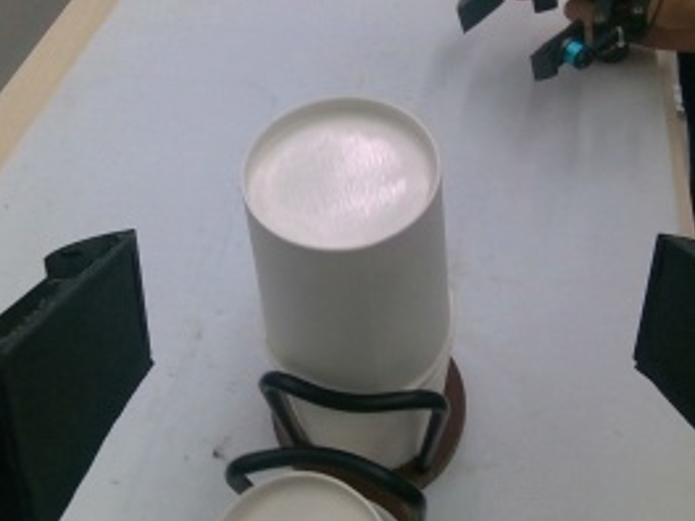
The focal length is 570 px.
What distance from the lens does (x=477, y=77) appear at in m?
0.467

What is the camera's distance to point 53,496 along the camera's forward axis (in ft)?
0.230

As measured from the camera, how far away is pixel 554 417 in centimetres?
31.6

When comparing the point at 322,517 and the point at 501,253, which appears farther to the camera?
the point at 501,253

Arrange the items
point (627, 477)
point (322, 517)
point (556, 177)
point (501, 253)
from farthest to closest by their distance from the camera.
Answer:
point (556, 177) > point (501, 253) > point (627, 477) > point (322, 517)

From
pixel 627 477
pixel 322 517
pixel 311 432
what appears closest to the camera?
pixel 322 517

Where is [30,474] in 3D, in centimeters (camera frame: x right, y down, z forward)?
(-3.7, 2.5, 6.5)

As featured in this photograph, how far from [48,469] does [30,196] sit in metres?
0.418

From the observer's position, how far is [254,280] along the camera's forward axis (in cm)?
37.4

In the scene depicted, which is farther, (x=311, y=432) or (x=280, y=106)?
(x=280, y=106)

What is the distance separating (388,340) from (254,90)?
0.350 m

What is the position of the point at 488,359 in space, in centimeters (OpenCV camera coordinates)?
(8.2, 5.8, 33.6)

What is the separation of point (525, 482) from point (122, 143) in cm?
37.4

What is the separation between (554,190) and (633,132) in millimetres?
87

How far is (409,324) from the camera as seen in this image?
181mm

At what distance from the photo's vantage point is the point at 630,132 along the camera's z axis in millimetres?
426

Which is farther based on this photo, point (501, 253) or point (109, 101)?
point (109, 101)

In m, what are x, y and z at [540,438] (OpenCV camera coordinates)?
(0.104, 0.096, 0.310)

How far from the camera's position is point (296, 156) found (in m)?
0.163

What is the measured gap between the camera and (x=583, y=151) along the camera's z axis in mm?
418

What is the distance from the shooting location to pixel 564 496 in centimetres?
29.4

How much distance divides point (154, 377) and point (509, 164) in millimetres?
282
